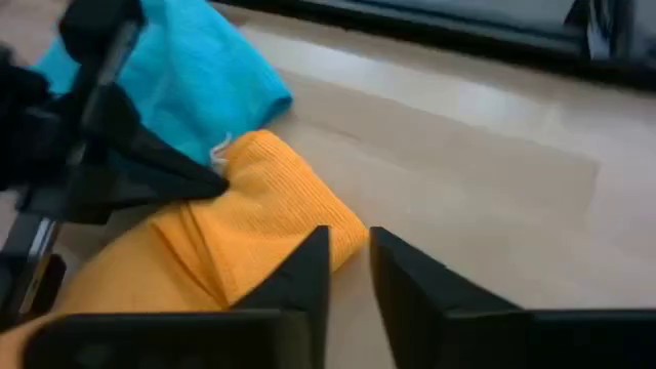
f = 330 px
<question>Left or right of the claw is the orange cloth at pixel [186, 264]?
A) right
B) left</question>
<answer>B</answer>
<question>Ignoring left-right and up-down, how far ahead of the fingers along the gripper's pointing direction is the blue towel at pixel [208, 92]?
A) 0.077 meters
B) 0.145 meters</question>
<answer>B</answer>
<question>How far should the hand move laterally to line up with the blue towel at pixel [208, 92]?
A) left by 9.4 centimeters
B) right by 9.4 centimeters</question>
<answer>A</answer>
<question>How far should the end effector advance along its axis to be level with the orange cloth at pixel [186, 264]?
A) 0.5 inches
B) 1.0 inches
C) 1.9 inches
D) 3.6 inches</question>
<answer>C</answer>
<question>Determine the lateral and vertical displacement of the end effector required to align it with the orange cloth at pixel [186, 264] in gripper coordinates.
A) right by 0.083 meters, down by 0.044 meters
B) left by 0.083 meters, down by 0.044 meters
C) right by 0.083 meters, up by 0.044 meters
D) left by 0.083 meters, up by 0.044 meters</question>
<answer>B</answer>
